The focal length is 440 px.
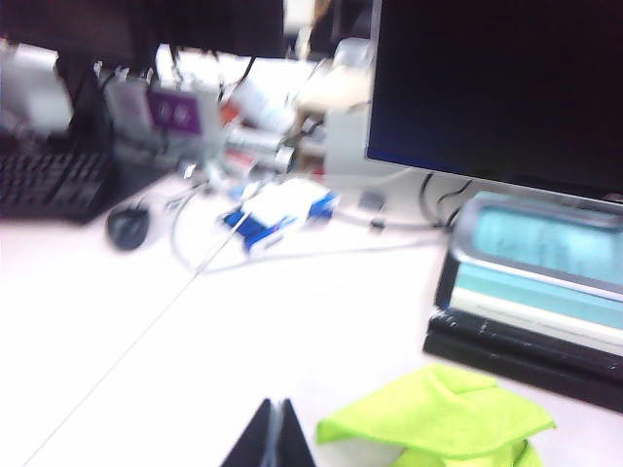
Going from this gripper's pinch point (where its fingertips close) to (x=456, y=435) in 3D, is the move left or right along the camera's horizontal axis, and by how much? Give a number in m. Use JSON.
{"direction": "right", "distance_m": 0.117}

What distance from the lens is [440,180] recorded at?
674mm

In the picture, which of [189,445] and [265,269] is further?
[265,269]

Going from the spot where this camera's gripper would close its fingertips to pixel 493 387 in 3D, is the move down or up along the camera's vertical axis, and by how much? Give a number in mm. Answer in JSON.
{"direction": "down", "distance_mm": 100}

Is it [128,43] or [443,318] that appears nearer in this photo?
[443,318]

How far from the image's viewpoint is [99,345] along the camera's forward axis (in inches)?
20.83

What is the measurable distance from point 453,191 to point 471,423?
15.88 inches

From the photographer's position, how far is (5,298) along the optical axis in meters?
0.595

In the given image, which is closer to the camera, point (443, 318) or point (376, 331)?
point (443, 318)

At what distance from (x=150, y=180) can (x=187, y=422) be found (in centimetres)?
50.9

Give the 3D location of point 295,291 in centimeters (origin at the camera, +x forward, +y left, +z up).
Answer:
(60.3, 3.0, -8.1)

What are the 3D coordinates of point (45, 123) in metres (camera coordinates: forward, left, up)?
(0.960, 0.587, 0.236)

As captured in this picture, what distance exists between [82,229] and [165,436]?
0.421 metres

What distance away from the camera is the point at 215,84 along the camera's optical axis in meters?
0.829

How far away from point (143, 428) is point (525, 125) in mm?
481

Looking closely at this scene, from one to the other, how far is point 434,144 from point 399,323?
0.734 ft

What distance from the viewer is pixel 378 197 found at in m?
0.748

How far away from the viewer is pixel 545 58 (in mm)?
396

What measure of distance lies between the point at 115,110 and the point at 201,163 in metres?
0.182

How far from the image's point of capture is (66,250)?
67.7 cm

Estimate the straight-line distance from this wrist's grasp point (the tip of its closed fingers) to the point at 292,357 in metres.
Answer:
0.431

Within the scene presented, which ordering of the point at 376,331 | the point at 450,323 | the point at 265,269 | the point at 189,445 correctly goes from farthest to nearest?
the point at 265,269 → the point at 376,331 → the point at 450,323 → the point at 189,445

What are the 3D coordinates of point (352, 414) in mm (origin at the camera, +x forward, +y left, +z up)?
(397, -32, -164)

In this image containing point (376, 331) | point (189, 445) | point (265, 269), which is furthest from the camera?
point (265, 269)

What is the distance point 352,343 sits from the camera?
529mm

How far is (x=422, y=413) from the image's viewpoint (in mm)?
354

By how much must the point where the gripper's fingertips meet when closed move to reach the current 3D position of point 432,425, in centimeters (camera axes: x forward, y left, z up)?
(25.5, -10.0, -11.6)
